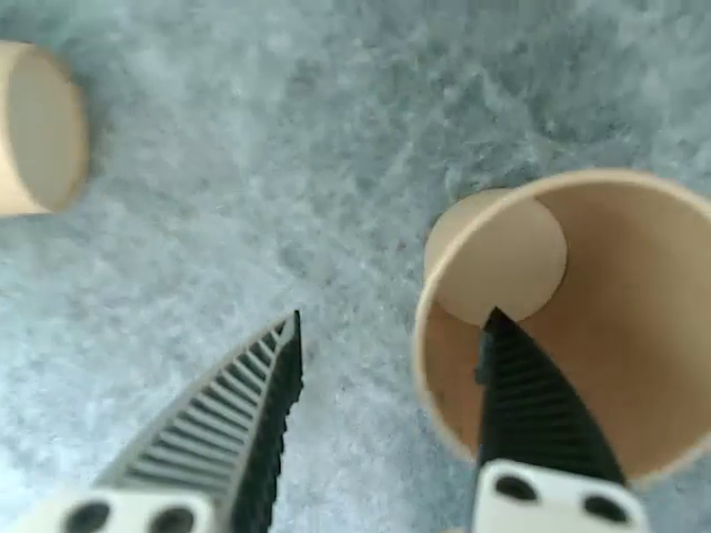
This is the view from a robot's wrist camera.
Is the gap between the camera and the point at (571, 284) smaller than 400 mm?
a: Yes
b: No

a

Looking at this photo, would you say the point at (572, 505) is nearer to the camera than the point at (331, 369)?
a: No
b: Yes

b

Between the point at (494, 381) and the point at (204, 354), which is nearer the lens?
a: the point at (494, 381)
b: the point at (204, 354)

a

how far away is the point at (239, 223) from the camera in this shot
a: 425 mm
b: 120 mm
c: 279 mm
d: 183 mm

d

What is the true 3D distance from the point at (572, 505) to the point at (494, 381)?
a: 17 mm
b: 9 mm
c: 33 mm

c

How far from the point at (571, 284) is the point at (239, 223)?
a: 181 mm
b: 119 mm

b

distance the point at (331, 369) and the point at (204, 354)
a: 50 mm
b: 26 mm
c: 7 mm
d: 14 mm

a

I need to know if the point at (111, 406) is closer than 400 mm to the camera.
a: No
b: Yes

b

